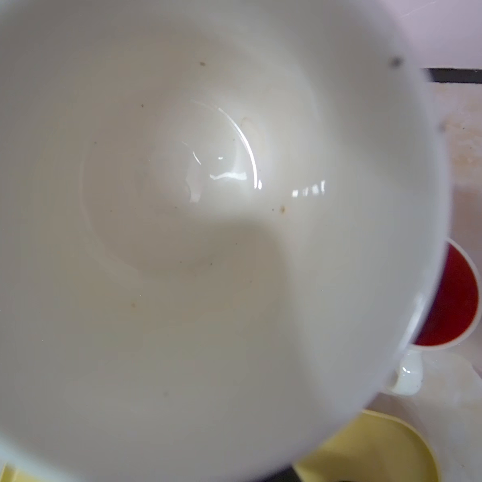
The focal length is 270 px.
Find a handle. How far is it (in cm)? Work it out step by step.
Location: (406, 378)
Opposite edges: (398, 395), (421, 354)
Span in pixels = √((421 - 398)² + (395 - 354)²) = 47 px
Actual span ≈ 3.3 cm
Depth = focal length × actual span / span in pixels = 270 × 3.3 / 47 = 19.0 cm
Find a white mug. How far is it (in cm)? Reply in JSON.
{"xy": [446, 328], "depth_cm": 19.4}
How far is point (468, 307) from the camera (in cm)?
19.1
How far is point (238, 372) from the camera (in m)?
0.075
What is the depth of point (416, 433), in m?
0.219
